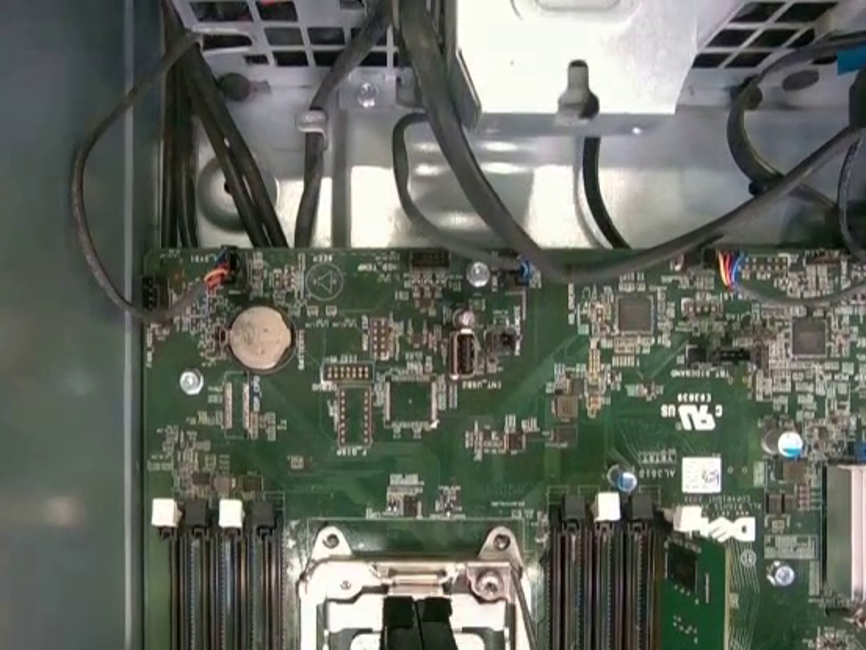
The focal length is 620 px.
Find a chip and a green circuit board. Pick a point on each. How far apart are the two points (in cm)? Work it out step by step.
Chip: pixel (635, 309), depth ≈ 20.4 cm
Green circuit board: pixel (426, 406), depth ≈ 20.4 cm
Offset across the image ≈ 7.6 cm
Depth offset = 20.4 − 20.4 = 0.0 cm
Total distance = √(offset across the image² + depth offset²) = √(7.6² + 0.0²) = 7.6 cm
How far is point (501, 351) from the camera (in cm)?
20.3
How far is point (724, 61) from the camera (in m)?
0.204
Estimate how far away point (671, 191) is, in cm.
21.7
